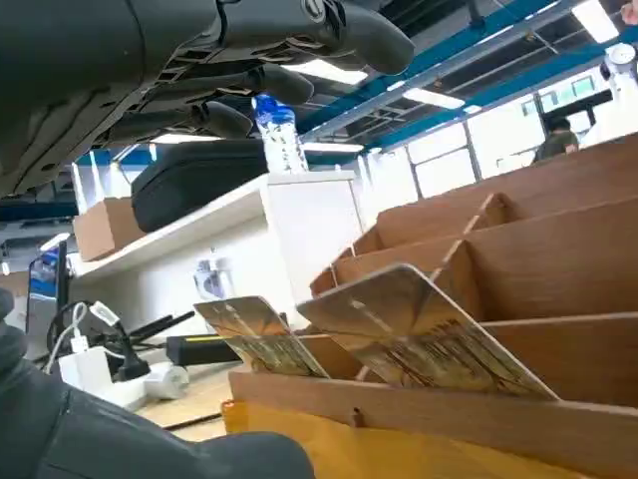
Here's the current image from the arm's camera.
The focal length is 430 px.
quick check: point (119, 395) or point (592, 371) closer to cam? In the depth comparison of point (119, 395) and point (592, 371), the closer one is point (592, 371).
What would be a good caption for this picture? A robot hand reaches near two cards standing in a wooden organiser in a bright workspace.
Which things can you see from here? I can see dark robotic fingers, a wooden organiser, two cards, a white shelf, a black case, a cardboard box, white plugs and cables, ceiling lights and windows.
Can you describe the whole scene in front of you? Dark robotic fingers hang over the left of the view, beside a brown wooden organiser with compartments that has two shiny, patterned cards standing in it. Behind it are a white shelf with a black case on top, a cluttered desk with cables and a charger, and a bright room with large windows and ceiling lights. Someone with dark hair is partly visible in the background at the upper right.
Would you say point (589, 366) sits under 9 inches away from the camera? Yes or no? yes
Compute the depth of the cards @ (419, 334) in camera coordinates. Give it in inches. Measured from the camera, the cards @ (419, 334) is 4.5 inches away.
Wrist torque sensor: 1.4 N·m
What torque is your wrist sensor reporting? My wrist sensor is reporting a torque of 1.4 N·m.
